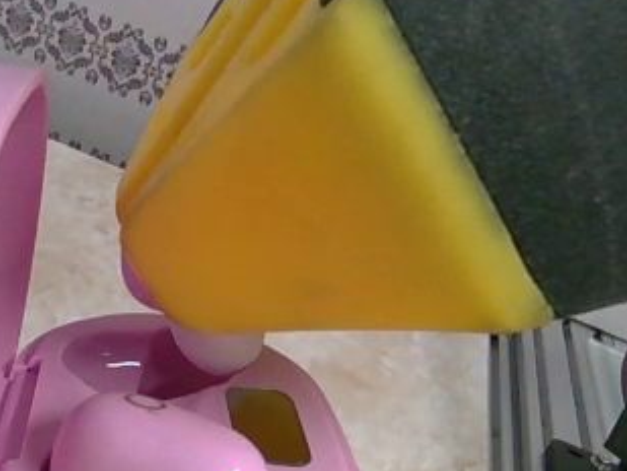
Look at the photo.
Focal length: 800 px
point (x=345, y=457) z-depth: 93 millimetres
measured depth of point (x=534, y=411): 629 millimetres
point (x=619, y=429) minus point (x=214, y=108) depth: 375 millimetres
